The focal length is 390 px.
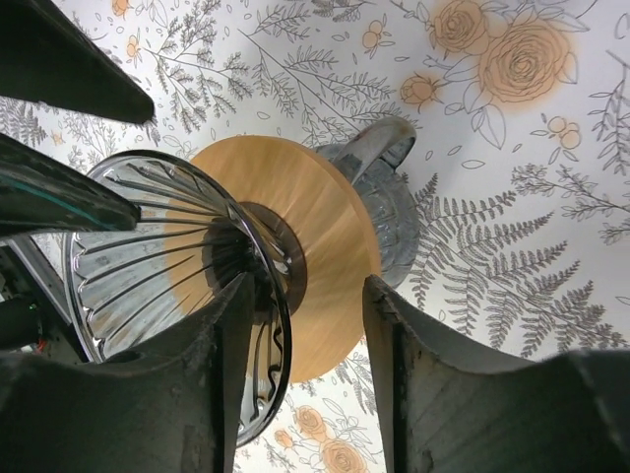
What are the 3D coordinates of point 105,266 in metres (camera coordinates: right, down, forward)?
(-0.089, 0.012, 0.164)

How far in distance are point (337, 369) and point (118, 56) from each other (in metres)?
0.331

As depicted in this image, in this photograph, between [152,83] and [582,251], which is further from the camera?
[152,83]

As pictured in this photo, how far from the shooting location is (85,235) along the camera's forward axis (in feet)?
0.507

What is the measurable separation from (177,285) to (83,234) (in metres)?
0.052

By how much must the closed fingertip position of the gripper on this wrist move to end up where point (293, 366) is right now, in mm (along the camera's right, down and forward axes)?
(-7, 43, 34)

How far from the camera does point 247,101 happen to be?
290 millimetres

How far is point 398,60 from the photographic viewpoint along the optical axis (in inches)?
9.25

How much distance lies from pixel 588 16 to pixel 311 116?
16.1 cm

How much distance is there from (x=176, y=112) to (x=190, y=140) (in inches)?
1.05

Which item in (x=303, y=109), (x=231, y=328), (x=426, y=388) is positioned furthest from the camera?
(x=303, y=109)

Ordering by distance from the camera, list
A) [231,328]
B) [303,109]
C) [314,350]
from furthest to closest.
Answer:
1. [303,109]
2. [314,350]
3. [231,328]

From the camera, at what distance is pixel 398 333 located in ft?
0.298

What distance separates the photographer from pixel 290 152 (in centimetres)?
16.0

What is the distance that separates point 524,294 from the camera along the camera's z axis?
0.229m

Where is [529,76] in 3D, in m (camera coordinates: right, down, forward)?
(0.116, -0.087, 0.205)

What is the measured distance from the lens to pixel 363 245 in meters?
0.155

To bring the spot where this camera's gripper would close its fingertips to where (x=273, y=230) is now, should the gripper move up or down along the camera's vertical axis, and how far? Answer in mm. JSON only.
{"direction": "up", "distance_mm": 21}

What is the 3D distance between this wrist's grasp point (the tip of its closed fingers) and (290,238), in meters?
0.027

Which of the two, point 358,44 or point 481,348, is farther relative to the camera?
point 358,44

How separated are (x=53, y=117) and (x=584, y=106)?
18.49 inches

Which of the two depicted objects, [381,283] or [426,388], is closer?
[426,388]

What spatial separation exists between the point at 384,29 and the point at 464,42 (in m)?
0.049

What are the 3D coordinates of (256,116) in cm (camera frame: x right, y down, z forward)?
(-4.3, -9.1, 28.9)

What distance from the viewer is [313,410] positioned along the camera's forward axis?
322mm

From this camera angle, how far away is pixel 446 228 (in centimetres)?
24.2

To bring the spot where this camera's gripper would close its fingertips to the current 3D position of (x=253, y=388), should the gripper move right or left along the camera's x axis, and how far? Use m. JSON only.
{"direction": "left", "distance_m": 0.018}
